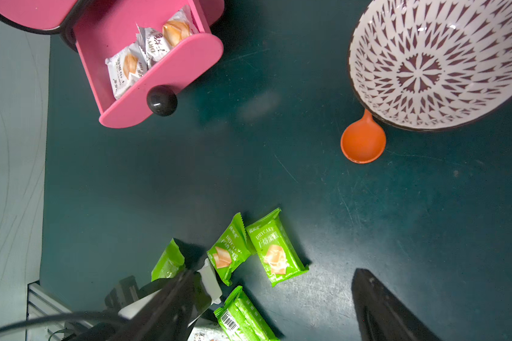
true width of the orange scoop	45 mm.
Distance (the orange scoop at (363,142), the patterned bowl at (443,54))	94 mm.
